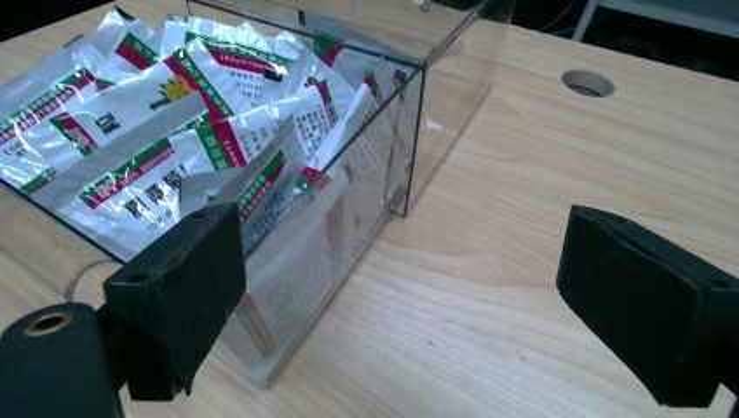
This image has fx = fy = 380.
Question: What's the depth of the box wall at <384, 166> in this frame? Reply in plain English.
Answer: Roughly 0.197 metres from the viewpoint.

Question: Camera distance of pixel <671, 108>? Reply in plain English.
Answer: Approximately 0.345 metres.

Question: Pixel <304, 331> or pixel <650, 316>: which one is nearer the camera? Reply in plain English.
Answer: Looks like pixel <650, 316>.

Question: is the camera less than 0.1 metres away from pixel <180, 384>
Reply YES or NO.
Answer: YES

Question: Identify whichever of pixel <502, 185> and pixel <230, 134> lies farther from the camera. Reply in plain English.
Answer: Pixel <502, 185>, it's more distant.

